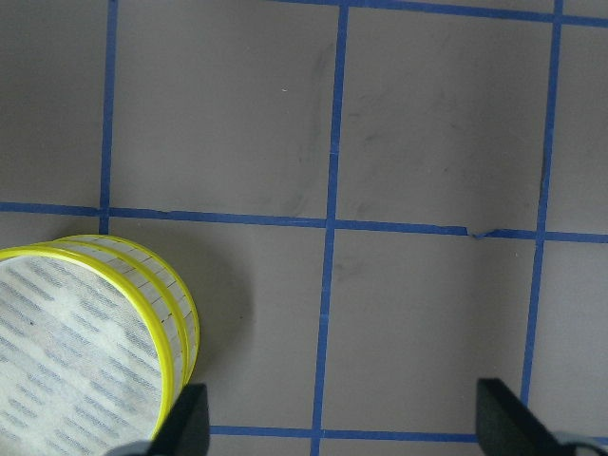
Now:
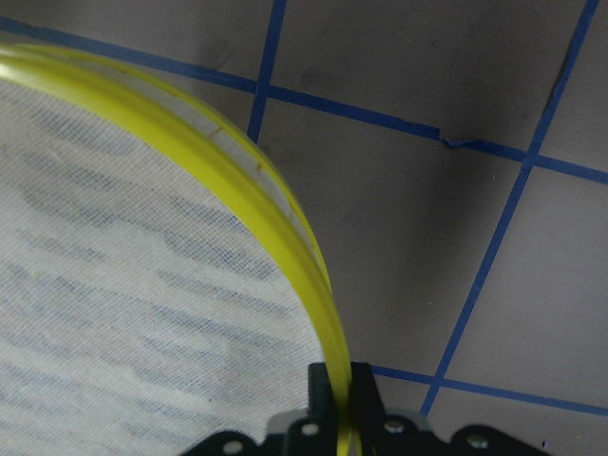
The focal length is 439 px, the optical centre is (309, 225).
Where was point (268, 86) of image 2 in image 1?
[334, 221]
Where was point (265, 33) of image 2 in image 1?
[327, 186]
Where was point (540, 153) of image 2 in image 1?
[546, 230]
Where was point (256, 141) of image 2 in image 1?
[331, 261]
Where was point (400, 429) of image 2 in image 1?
on the gripper
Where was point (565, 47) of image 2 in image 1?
[541, 153]
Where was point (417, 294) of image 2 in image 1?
[482, 361]
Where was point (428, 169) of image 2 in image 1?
[465, 258]
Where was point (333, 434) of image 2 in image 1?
on the gripper
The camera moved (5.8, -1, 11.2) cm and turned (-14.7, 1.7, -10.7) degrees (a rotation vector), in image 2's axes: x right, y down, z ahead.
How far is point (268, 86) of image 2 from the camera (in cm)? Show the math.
Match in image 1: (334, 221)
Lens distortion: small
Corrected for the turn = (334, 221) rotated by (14.7, -1.7, 10.7) degrees = (333, 110)
Shift in x = 333 − 268 = 65 px
Pixels from centre = 333 − 309 = 24 px
Depth = (focal length × move right − pixels from centre × move ahead) / shift = (439 × 5.8 − 24 × 11.2) / 65 = (2546.2 − 268.8) / 65 = 2277.4 / 65 = 35.0 cm
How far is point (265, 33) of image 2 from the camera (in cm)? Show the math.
Match in image 1: (327, 186)
Lens distortion: small
Corrected for the turn = (327, 186) rotated by (14.7, -1.7, 10.7) degrees = (333, 71)
Shift in x = 333 − 265 = 68 px
Pixels from centre = 333 − 309 = 24 px
Depth = (focal length × move right − pixels from centre × move ahead) / shift = (439 × 5.8 − 24 × 11.2) / 68 = (2546.2 − 268.8) / 68 = 2277.4 / 68 = 33.5 cm
